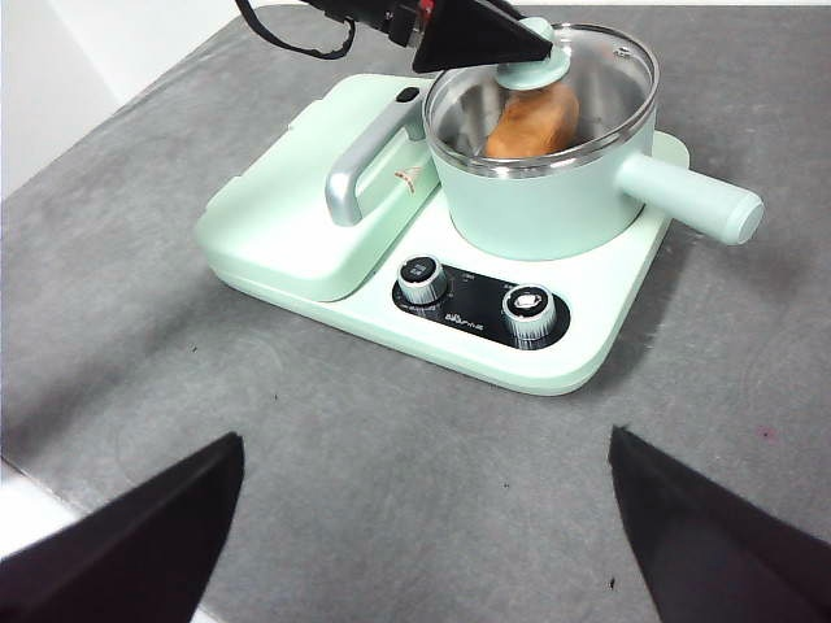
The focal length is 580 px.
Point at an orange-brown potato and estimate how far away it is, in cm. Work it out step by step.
Location: (538, 122)
Edge pixels: (494, 131), (578, 112)
Span in pixels = sqrt((578 - 494)^2 + (131 - 112)^2) = 86 px
Real span ≈ 6.4 cm
Distance = focal length * real span / span in pixels = 580 * 6.4 / 86 = 43.2 cm
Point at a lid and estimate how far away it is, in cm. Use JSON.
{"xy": [613, 70], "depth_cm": 41.0}
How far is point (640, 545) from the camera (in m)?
0.108
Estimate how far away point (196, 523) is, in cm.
10.1
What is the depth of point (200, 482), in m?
0.102
